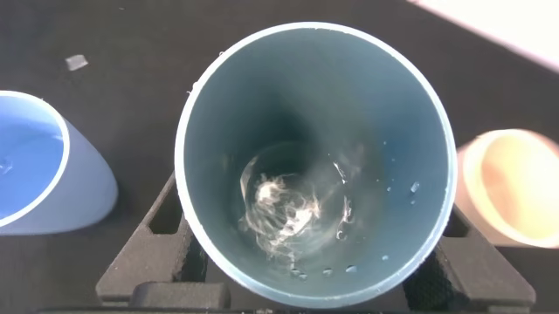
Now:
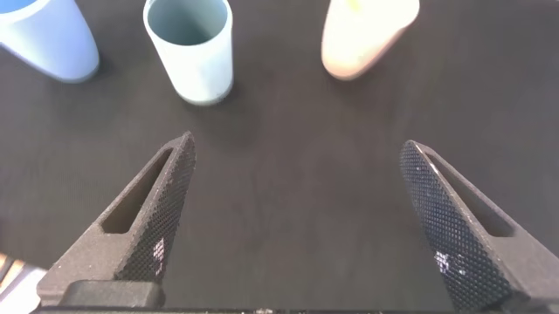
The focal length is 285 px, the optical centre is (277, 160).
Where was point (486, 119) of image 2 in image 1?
out of view
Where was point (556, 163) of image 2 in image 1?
out of view
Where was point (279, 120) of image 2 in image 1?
hidden
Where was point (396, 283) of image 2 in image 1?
out of view
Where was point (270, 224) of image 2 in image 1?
out of view
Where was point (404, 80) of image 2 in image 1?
hidden
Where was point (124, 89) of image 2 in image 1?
hidden
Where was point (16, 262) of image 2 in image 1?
out of view
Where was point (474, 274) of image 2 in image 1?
on the gripper
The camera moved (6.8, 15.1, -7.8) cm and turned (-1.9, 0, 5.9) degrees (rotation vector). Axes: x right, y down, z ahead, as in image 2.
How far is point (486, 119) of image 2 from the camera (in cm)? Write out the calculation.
Match in image 1: out of view, so can't triangulate
Depth by eye ≈ 36.6 cm
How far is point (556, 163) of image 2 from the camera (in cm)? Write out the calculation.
Match in image 1: out of view, so can't triangulate
Depth by eye ≈ 35.8 cm
